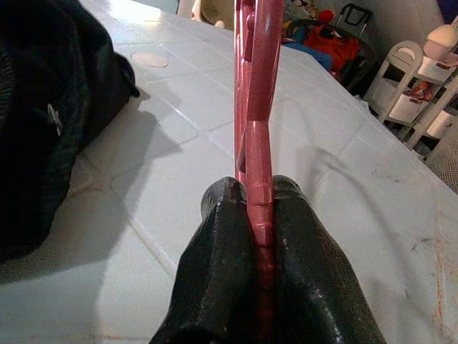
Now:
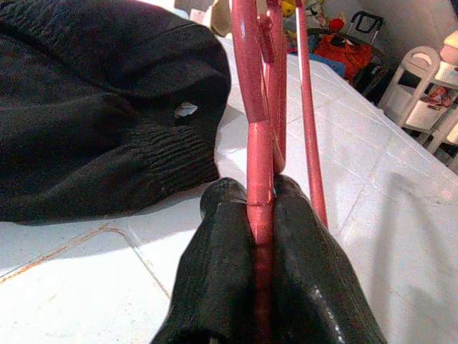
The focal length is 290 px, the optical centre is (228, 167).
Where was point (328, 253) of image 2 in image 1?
on the gripper
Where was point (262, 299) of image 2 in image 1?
on the gripper
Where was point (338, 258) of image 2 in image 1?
on the gripper
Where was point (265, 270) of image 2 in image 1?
on the gripper
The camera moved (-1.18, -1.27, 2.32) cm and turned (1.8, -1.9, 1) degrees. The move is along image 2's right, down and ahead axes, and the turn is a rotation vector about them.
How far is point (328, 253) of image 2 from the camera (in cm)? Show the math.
Same point in image 1: it moves with the camera, so can't triangulate
Depth by eye ≈ 6.1 cm
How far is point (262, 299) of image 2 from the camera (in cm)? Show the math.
Same point in image 1: it moves with the camera, so can't triangulate
Depth by eye ≈ 6.5 cm
